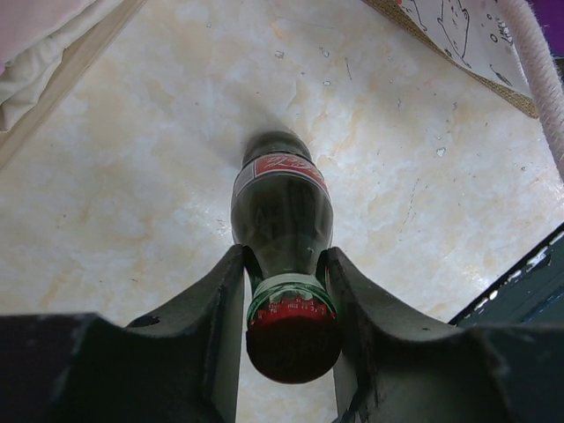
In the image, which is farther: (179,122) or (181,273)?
(181,273)

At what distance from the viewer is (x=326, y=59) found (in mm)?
296

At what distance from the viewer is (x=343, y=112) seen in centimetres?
31.3

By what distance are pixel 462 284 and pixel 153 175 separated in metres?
0.351

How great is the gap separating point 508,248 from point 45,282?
498 mm

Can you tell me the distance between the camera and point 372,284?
3.94 inches

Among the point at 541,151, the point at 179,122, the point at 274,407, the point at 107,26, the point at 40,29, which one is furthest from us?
the point at 274,407

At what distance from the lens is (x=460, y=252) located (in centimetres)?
37.4

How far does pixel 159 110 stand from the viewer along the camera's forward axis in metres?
0.302

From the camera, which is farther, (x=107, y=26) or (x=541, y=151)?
(x=541, y=151)

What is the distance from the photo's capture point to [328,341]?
0.105 metres

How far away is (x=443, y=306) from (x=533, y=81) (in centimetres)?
32.1

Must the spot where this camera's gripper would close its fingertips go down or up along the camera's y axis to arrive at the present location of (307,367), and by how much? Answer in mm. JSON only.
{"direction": "down", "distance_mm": 29}

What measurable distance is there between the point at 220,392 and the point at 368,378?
44 mm

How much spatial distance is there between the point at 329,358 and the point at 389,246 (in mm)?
277

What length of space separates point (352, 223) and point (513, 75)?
20.0cm

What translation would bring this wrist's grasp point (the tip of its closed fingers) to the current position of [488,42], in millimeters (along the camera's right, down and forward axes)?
(106, -109, 31)

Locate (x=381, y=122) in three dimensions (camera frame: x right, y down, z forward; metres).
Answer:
(0.088, -0.083, 0.318)

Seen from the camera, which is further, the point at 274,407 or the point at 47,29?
the point at 274,407

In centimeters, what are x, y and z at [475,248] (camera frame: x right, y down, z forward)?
(20.6, 3.9, 37.3)

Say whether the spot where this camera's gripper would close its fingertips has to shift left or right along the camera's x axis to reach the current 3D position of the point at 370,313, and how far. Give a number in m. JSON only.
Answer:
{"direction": "right", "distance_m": 0.018}

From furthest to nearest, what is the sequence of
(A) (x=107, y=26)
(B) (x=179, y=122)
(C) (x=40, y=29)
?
(B) (x=179, y=122)
(A) (x=107, y=26)
(C) (x=40, y=29)

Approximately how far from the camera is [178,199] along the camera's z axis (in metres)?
0.332

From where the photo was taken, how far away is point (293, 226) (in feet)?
0.494

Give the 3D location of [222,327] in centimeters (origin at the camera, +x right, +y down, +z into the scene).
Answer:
(-1.8, 3.2, 9.4)

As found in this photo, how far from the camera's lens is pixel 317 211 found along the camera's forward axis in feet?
0.540

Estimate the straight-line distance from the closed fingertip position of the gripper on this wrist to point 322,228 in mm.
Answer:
22
